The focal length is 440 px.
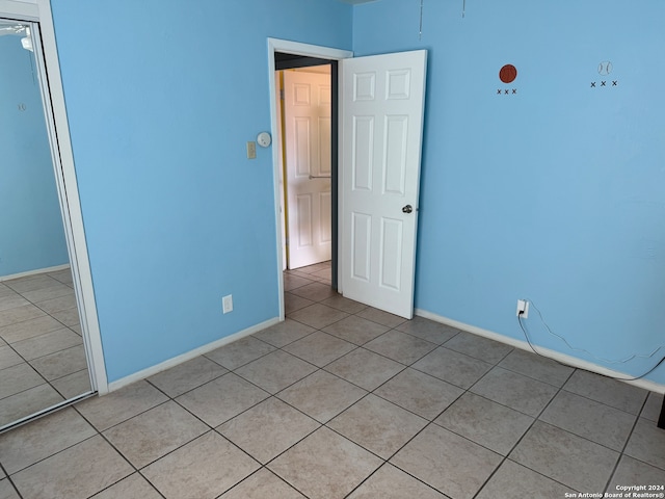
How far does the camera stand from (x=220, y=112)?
273 cm

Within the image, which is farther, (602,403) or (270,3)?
(270,3)

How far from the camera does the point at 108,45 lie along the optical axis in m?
2.20

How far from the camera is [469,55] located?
113 inches

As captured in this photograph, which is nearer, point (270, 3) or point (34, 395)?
point (34, 395)

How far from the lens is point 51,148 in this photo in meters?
2.13

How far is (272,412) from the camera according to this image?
7.64 ft

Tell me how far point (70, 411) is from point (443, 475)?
1.93m

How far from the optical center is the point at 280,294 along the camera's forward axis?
3.36 m

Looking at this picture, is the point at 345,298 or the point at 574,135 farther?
the point at 345,298

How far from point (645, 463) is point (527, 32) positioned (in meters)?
2.36

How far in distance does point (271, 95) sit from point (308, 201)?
1.80m

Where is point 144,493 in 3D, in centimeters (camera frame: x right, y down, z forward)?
(-77, 101, 181)

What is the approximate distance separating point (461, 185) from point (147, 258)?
6.95 ft

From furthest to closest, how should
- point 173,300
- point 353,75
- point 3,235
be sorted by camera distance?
point 353,75, point 173,300, point 3,235

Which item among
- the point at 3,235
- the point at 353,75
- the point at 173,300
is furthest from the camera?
the point at 353,75

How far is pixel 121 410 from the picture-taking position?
7.71 ft

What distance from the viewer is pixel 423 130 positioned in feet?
10.5

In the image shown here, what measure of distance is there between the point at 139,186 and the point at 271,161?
95 cm

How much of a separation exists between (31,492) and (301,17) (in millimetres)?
3074

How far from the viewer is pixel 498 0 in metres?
2.70

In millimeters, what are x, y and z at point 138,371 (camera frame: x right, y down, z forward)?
(-1161, 732, 2625)

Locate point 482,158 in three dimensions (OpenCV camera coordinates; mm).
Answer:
(1010, -611, 2945)
